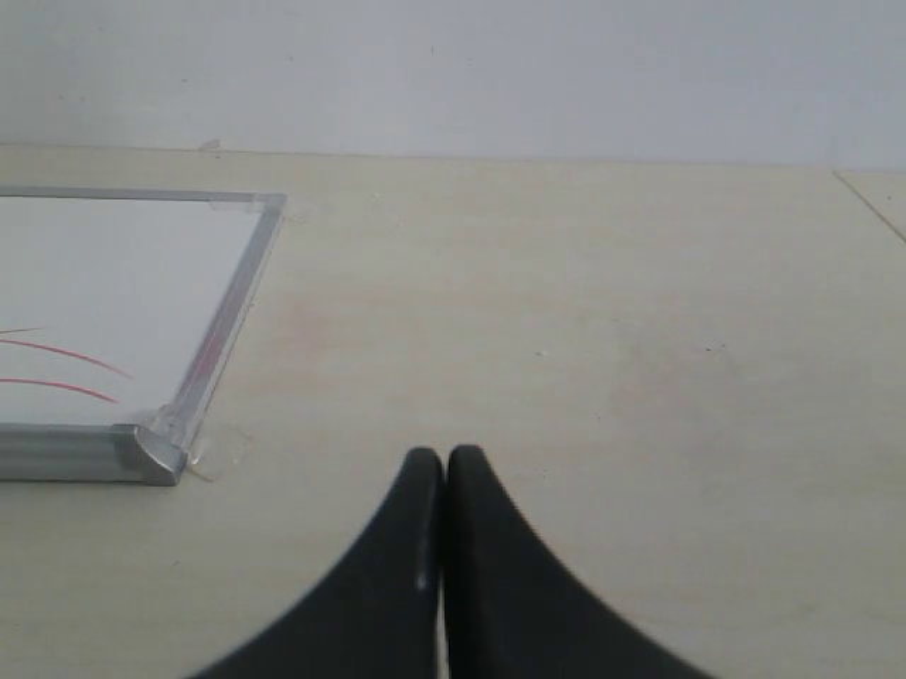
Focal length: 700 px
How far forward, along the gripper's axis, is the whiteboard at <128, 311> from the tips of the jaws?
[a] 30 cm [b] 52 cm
[a]
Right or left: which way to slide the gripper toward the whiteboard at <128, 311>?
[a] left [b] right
[a]
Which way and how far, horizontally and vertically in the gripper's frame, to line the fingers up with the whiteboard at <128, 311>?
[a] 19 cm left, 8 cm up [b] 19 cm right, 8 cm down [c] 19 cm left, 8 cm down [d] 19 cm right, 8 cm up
[c]
